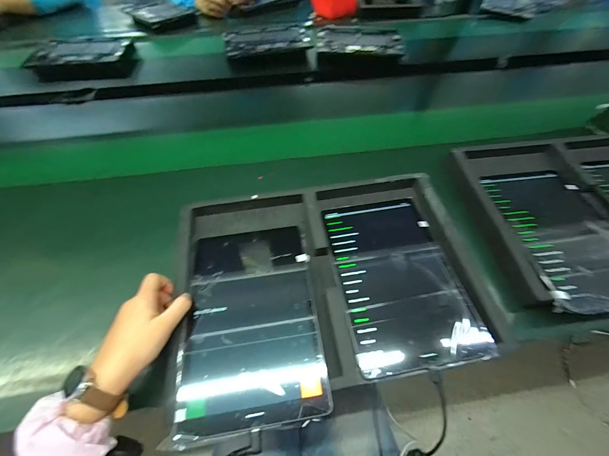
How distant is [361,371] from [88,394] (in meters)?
0.281

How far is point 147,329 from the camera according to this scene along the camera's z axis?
292 mm

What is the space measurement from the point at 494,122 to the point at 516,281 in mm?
445

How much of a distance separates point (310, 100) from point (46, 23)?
1.027 meters

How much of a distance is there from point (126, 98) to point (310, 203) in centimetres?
69.6

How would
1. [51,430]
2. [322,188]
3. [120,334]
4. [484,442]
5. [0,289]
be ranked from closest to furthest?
[51,430] < [120,334] < [322,188] < [0,289] < [484,442]

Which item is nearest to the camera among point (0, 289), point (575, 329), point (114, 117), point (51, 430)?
point (51, 430)

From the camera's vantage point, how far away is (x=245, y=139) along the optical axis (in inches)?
27.89

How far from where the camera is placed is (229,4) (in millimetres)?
913

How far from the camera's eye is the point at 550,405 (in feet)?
3.033

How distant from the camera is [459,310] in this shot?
33.4 cm

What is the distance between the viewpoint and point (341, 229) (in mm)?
416

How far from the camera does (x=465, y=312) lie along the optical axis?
0.334 m

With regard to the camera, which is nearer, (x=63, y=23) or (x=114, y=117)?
(x=114, y=117)

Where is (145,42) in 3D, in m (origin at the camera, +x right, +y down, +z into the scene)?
(-0.506, -0.590, 0.813)

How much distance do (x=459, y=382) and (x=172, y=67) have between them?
1480 mm

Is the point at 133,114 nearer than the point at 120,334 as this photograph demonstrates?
No

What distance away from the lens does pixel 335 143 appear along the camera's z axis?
66.5cm

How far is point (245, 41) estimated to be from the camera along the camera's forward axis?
0.776 meters

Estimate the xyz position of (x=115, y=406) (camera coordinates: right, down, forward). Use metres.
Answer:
(-0.195, 0.185, 0.264)

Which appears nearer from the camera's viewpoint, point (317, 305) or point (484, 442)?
point (317, 305)

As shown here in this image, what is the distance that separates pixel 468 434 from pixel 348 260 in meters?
0.998

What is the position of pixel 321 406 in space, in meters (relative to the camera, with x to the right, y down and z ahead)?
(0.018, 0.194, 0.278)
